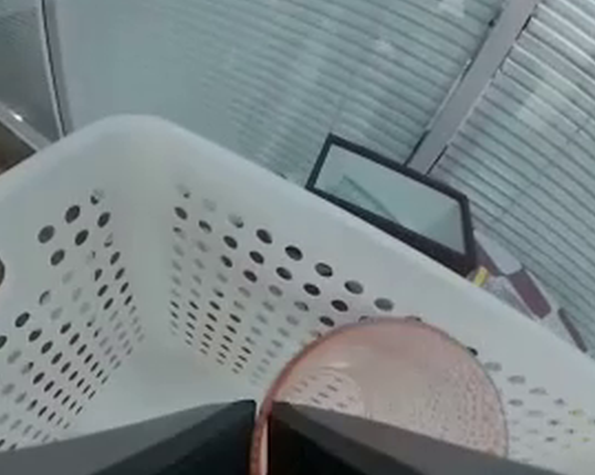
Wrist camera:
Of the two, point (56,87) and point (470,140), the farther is point (56,87).
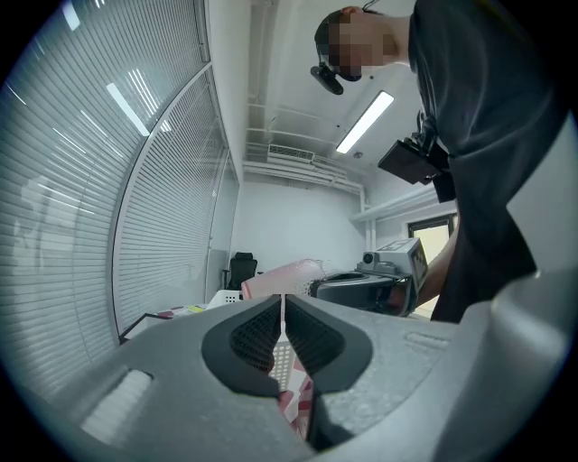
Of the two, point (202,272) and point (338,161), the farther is point (338,161).
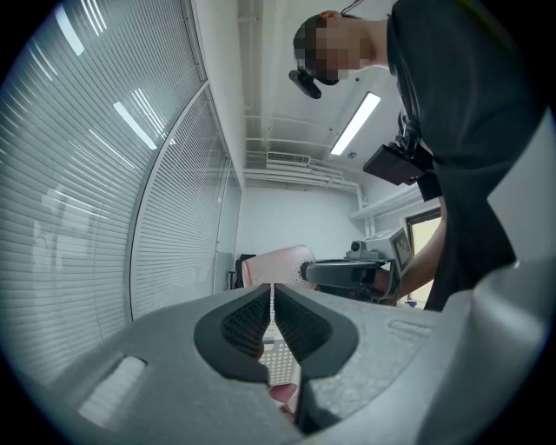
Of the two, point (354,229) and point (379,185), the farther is point (354,229).
